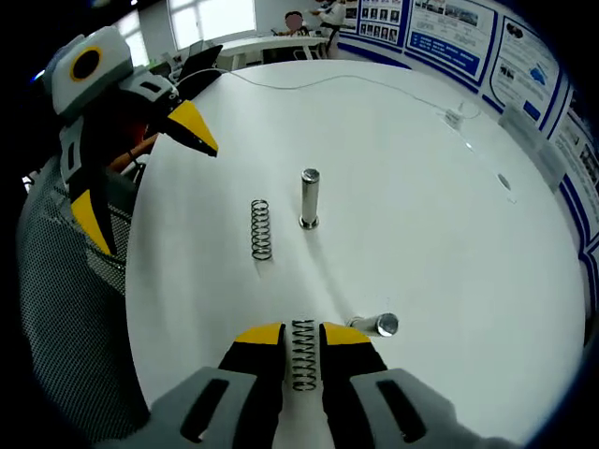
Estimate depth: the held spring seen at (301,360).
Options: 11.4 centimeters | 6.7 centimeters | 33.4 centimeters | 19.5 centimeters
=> 11.4 centimeters
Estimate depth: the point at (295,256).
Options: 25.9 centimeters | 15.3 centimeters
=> 15.3 centimeters
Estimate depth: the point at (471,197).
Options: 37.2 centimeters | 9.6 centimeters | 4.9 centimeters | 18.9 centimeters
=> 18.9 centimeters
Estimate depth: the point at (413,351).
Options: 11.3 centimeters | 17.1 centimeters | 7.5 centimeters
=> 11.3 centimeters
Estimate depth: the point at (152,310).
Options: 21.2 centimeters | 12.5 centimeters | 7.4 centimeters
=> 12.5 centimeters
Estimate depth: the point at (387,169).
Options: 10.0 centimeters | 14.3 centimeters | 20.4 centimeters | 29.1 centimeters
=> 20.4 centimeters
